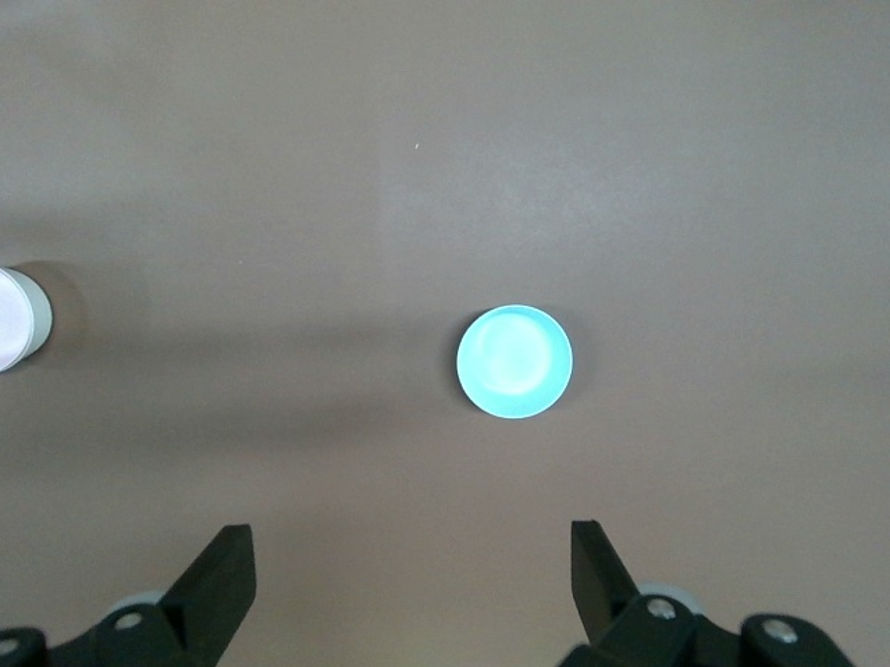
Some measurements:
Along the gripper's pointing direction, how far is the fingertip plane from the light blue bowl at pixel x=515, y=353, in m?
0.421 metres

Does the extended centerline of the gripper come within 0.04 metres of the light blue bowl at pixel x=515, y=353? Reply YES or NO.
NO

